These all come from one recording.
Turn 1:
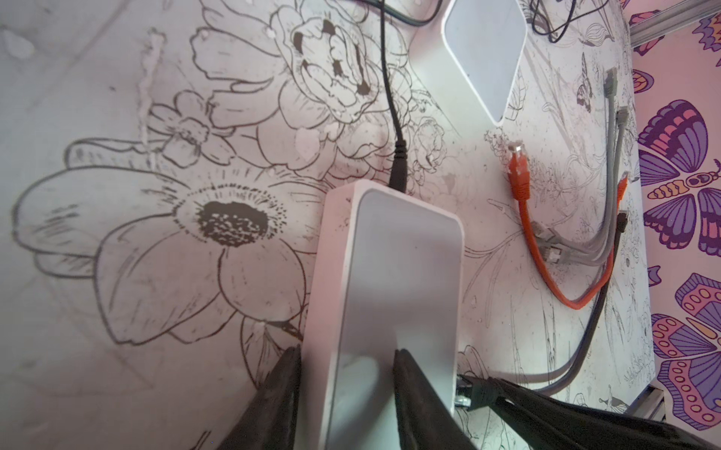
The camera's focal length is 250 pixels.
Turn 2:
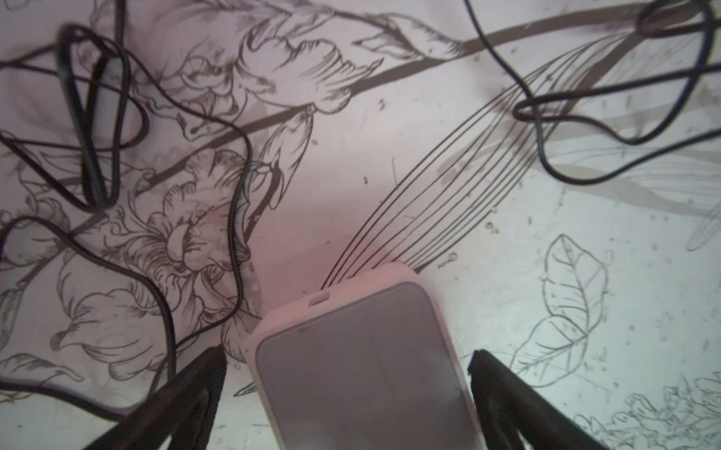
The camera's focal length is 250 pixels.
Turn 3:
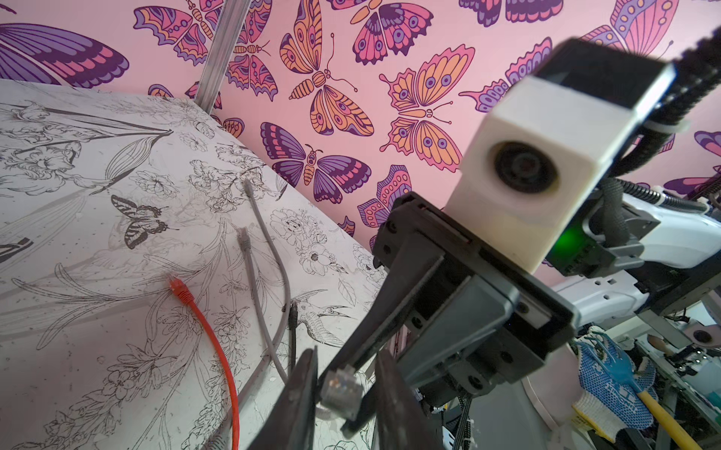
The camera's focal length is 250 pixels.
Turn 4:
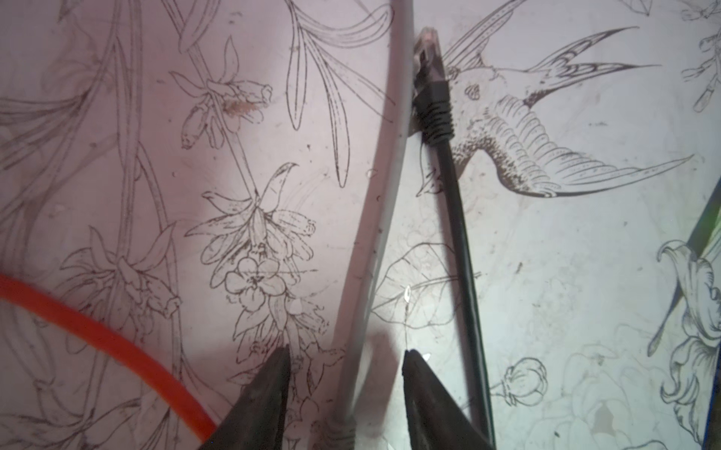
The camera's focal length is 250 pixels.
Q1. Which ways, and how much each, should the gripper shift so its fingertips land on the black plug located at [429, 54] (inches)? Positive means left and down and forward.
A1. [-1.4, -3.9, 2.4]

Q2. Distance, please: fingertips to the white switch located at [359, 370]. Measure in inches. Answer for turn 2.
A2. 0.3

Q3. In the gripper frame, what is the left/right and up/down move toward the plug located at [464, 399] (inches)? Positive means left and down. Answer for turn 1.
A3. [-2.3, 1.7]

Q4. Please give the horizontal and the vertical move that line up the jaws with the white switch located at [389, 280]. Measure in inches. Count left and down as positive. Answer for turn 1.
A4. [-0.7, -1.1]

